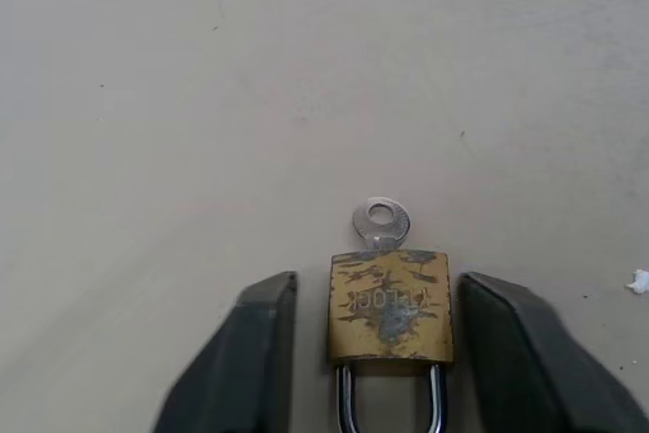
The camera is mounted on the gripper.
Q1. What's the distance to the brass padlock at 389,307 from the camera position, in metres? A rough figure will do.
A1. about 0.10 m

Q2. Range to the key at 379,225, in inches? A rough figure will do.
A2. about 4 in

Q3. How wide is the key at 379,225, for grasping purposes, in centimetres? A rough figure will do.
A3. about 1 cm

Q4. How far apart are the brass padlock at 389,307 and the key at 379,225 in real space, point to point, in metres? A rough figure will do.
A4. about 0.02 m

